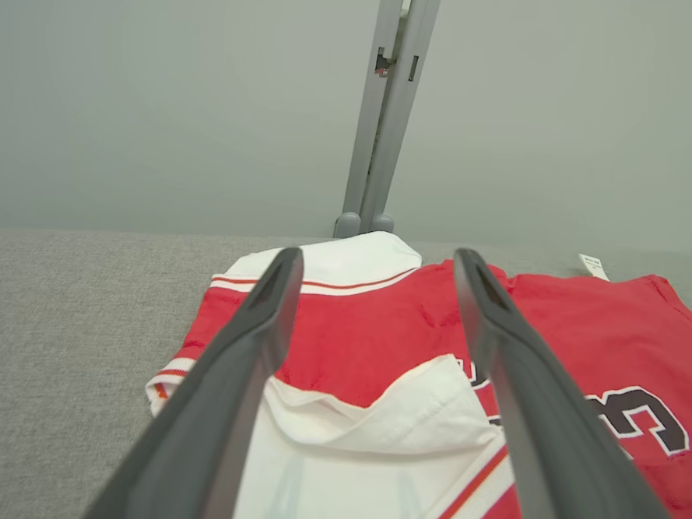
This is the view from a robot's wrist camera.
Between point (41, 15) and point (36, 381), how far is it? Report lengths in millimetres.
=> 440 millimetres
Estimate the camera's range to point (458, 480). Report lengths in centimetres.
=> Maybe 17 centimetres.
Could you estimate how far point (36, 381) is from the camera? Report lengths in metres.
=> Somewhere near 0.19 metres.
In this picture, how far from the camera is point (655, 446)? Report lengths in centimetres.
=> Somewhere near 20 centimetres.
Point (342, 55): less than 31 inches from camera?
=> Yes
